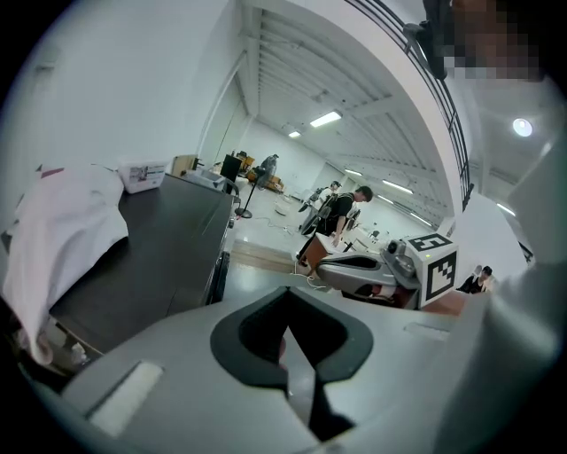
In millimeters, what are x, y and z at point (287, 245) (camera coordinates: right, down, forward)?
(43, 414, 2652)

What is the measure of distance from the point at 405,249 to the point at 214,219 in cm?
43.2

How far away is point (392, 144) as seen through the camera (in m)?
2.111

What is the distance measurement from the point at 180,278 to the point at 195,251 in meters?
0.071

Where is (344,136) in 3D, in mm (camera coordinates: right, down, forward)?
(1623, -2420, 3146)

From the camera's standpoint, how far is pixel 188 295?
164 mm

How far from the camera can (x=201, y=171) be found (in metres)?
1.743

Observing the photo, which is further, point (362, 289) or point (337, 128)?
point (337, 128)

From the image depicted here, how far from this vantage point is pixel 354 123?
2246 millimetres

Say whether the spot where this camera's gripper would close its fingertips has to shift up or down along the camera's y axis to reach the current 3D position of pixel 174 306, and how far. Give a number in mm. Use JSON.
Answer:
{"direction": "down", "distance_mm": 62}

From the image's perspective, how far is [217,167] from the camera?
3.402 metres

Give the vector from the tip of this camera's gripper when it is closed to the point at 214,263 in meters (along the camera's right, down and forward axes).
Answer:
(-0.147, 0.024, 0.131)

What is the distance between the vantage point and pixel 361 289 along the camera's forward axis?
144 millimetres

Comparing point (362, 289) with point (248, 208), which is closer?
point (362, 289)

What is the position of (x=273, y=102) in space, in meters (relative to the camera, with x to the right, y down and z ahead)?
(-0.327, -3.322, 2.891)

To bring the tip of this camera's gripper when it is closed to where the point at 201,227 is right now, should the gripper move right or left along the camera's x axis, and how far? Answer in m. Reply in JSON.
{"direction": "left", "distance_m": 0.218}

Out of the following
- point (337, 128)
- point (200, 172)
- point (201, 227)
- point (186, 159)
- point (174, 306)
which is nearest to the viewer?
point (174, 306)

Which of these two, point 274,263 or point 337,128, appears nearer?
point 274,263

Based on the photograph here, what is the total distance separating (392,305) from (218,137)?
11.894ft

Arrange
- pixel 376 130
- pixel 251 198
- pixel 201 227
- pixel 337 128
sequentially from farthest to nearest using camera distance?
1. pixel 251 198
2. pixel 337 128
3. pixel 376 130
4. pixel 201 227

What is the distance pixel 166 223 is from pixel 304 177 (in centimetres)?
514.3

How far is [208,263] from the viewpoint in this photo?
0.233 meters

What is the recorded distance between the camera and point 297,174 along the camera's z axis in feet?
16.209

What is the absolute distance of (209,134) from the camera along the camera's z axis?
2041 mm

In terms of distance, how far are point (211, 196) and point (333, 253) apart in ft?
4.649

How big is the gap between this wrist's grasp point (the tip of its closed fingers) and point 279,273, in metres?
1.519

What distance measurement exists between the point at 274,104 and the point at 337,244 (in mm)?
3963
